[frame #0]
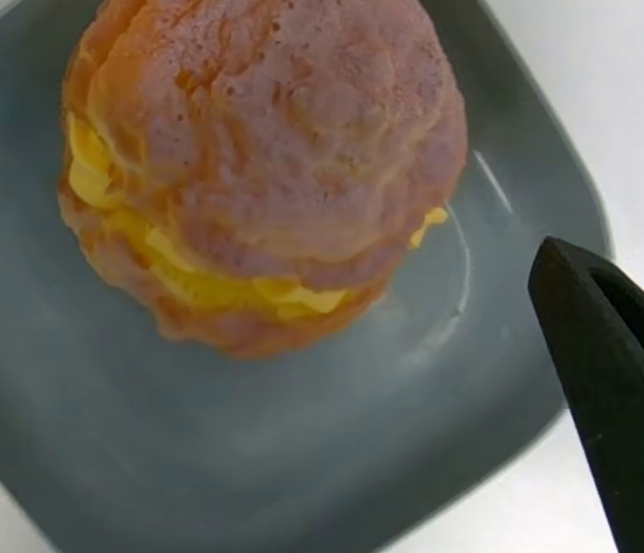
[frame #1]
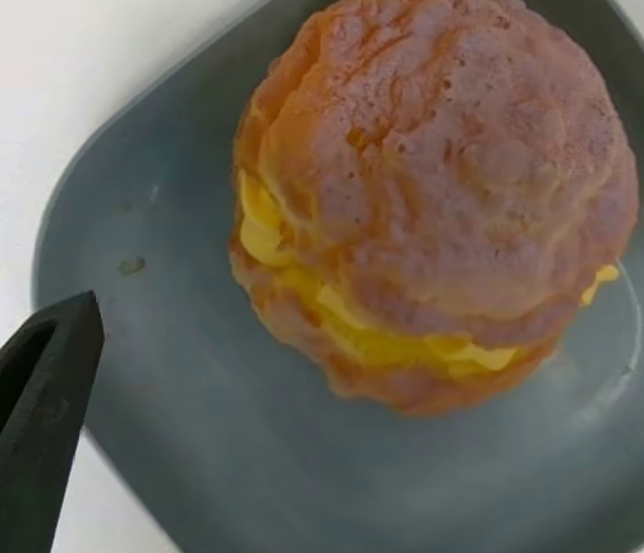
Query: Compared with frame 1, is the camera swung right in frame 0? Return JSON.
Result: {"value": "yes"}
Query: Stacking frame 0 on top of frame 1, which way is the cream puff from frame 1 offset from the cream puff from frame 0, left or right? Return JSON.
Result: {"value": "right"}
